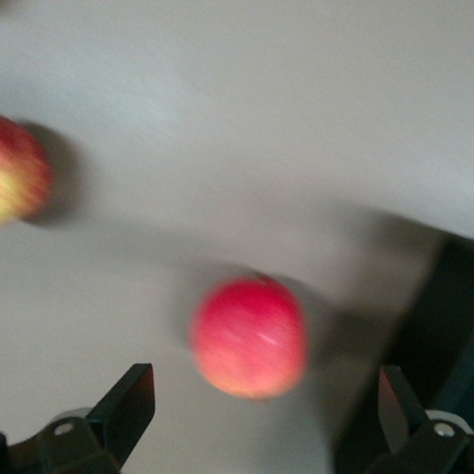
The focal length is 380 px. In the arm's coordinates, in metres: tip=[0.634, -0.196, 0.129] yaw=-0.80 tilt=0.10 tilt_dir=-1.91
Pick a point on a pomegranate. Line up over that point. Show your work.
Pomegranate: pixel (249, 337)
Where the gripper would land: (268, 323)
Error right in the picture ≈ -0.013 m
Error up in the picture ≈ -0.007 m
Picture right, in the arm's axes = (cos(yaw), sin(yaw)) = (cos(-0.80), sin(-0.80)) = (0.697, -0.717)
Picture up, in the arm's axes = (-sin(yaw), cos(yaw)) = (0.717, 0.697)
Move = error right × picture right + error up × picture up = -0.013 × (0.697, -0.717) + (-0.007) × (0.717, 0.697) = (-0.014, 0.004) m
Target = tip + move = (0.634, -0.196) + (-0.014, 0.004) = (0.620, -0.192) m
Distance to move = √((-0.014)² + 0.004²) = 0.015 m
Lined up before moving (within 0.02 m)? 0.015 < 0.02, so yes
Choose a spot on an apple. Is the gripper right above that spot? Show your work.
Apple: pixel (1, 168)
Where the gripper would land: (268, 323)
Error right in the picture ≈ -0.149 m
Error up in the picture ≈ 0.096 m
Picture right, in the arm's axes = (cos(yaw), sin(yaw)) = (cos(-0.80), sin(-0.80)) = (0.697, -0.717)
Picture up, in the arm's axes = (-sin(yaw), cos(yaw)) = (0.717, 0.697)
Move = error right × picture right + error up × picture up = -0.149 × (0.697, -0.717) + 0.096 × (0.717, 0.697) = (-0.035, 0.174) m
Target = tip + move = (0.634, -0.196) + (-0.035, 0.174) = (0.599, -0.022) m
Distance to move = √((-0.035)² + 0.174²) = 0.177 m
Lined up (within 0.02 m)? 0.177 ≥ 0.02, so no
